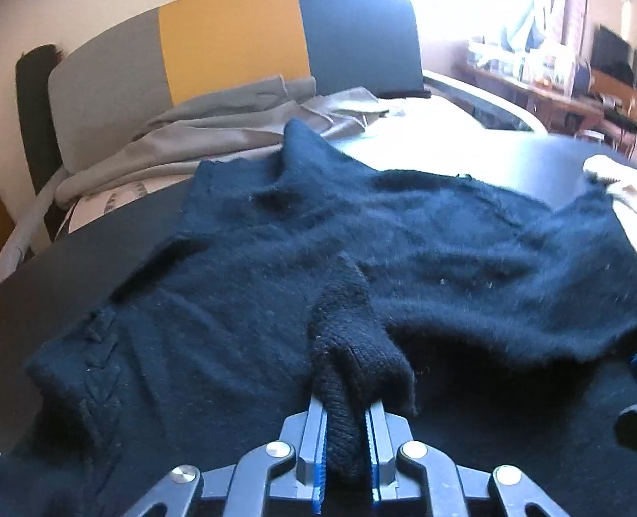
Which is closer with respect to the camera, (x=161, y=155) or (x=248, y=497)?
(x=248, y=497)

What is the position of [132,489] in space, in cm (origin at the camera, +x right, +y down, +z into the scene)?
(-10.5, 11.6, 10.8)

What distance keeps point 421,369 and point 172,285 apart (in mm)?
179

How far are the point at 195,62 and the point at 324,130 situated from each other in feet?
1.503

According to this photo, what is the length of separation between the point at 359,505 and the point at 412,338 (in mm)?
80

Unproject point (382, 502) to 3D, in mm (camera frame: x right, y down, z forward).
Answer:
(14, 55, 53)

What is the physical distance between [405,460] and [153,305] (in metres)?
0.199

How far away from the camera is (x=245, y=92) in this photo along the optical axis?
0.680 m

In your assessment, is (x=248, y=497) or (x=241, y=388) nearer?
(x=248, y=497)

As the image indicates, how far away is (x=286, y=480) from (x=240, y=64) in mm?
922

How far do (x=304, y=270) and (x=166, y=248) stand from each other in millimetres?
118

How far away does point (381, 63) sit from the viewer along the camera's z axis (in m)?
0.820

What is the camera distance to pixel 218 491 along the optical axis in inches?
2.20

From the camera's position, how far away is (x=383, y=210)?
237mm

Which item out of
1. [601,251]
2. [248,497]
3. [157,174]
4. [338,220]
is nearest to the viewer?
[248,497]

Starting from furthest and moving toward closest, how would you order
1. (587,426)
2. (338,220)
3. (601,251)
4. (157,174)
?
(157,174), (338,220), (601,251), (587,426)

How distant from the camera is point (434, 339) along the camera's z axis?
0.130 meters

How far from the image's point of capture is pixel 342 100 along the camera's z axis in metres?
0.707

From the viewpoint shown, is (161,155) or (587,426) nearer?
(587,426)

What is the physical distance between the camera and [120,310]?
203mm

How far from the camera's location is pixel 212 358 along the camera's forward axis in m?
0.165

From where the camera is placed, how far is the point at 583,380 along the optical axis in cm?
10.6

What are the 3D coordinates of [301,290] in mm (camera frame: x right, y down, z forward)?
(-11, 20, 193)
